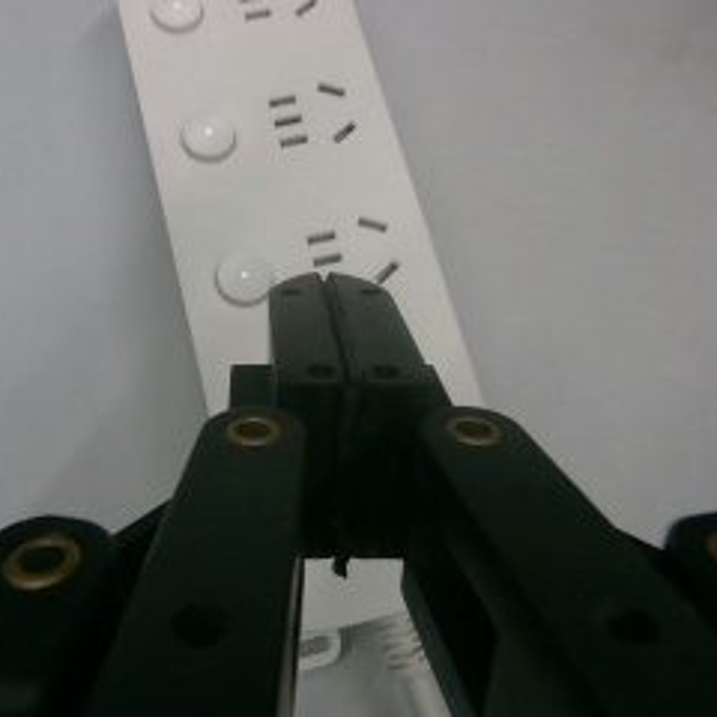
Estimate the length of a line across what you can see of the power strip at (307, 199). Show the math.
Actual span ≈ 6.7 cm
Opposite edges: (170, 232), (408, 175)
Apparent span = √((408 − 170)² + (232 − 175)²) = 245 px
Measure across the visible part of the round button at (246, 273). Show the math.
Actual span ≈ 1.4 cm
Opposite edges: (228, 301), (258, 256)
Apparent span = √((258 − 228)² + (301 − 256)²) = 54 px
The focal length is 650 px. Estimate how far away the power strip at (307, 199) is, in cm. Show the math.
Distance from the camera = focal length × actual span ÷ apparent span = 650 × 6.7 ÷ 245 = 17.8 cm
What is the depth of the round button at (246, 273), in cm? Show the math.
Distance from the camera = focal length × actual span ÷ apparent span = 650 × 1.4 ÷ 54 = 16.9 cm
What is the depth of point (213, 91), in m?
0.181
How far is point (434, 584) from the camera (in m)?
0.077
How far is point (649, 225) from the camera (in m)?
0.210
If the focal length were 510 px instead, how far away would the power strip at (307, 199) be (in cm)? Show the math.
Distance from the camera = focal length × actual span ÷ apparent span = 510 × 6.7 ÷ 245 = 13.9 cm
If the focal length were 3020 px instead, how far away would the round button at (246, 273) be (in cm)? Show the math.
Distance from the camera = focal length × actual span ÷ apparent span = 3020 × 1.4 ÷ 54 = 78.3 cm
